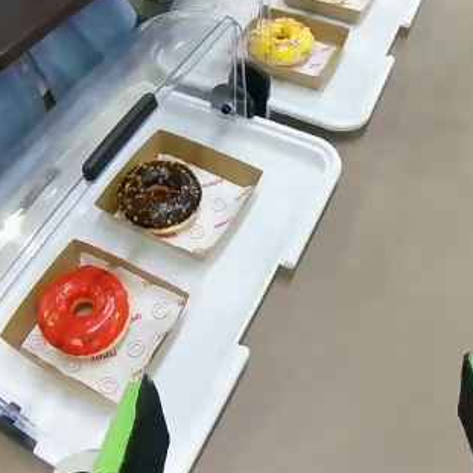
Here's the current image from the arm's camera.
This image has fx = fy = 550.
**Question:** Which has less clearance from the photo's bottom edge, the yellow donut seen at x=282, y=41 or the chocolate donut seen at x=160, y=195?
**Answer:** the chocolate donut

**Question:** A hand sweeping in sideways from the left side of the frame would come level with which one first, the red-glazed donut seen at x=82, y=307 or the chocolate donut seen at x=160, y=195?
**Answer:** the red-glazed donut

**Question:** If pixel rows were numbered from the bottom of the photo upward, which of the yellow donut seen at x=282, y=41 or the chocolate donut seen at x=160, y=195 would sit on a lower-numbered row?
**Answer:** the chocolate donut

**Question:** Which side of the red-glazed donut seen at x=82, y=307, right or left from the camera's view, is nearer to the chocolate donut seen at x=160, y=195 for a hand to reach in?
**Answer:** right

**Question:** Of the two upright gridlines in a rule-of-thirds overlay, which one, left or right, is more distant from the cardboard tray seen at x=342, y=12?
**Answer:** left

